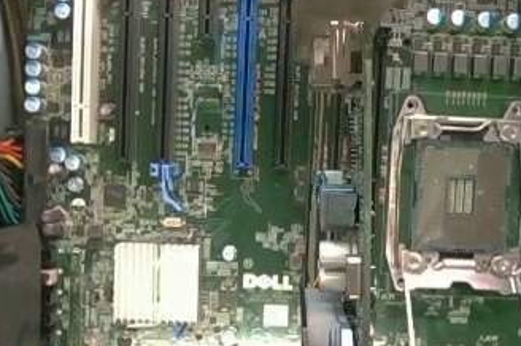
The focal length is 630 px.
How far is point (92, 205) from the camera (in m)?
0.33
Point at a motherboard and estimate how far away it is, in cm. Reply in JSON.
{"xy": [199, 149], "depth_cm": 32.7}
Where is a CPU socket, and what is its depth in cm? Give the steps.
Position in the image: (461, 226)
Opposite edges: (456, 282), (463, 117)
Apparent size = sqrt((463 - 456)**2 + (282 - 117)**2) = 165 px
True size ~ 8.6 cm
Depth = focal length * true size / apparent size = 630 * 8.6 / 165 = 32.8 cm
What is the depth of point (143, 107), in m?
0.33
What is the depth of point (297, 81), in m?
0.33
